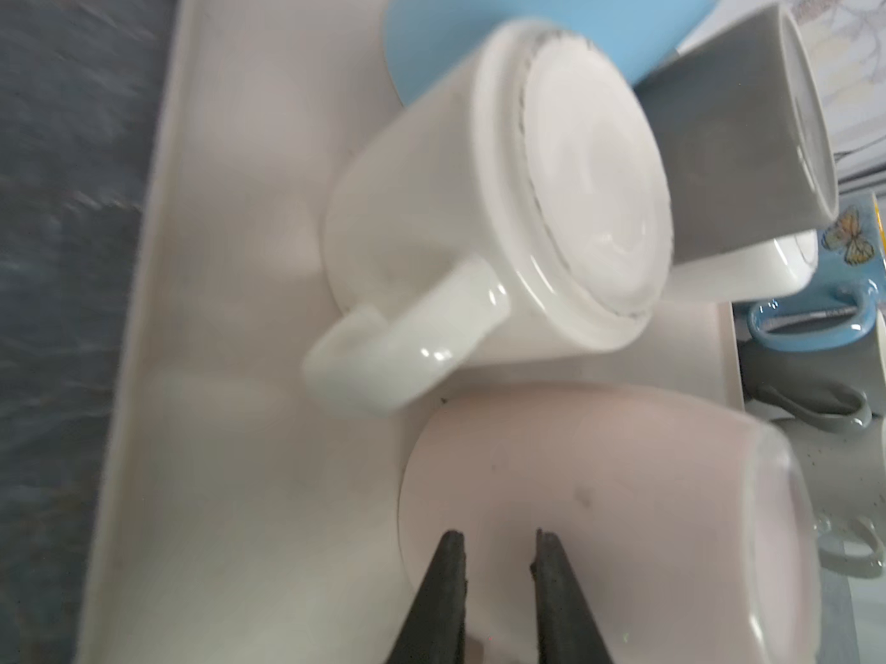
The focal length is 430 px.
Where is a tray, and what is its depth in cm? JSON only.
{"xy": [249, 589], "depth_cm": 11.0}
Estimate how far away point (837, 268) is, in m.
0.328
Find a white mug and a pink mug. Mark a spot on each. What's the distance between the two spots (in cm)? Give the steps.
White mug: at (500, 224), depth: about 8.7 cm
Pink mug: at (663, 482), depth: about 9.3 cm
Offset in the image plane: about 6.2 cm
Depth offset = 9.3 - 8.7 = 0.6 cm
Straight-line distance = sqrt(offset in the image plane^2 + depth offset^2) = sqrt(6.2^2 + 0.6^2) = 6.2 cm
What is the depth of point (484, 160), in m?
0.086
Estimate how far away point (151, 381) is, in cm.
10.3
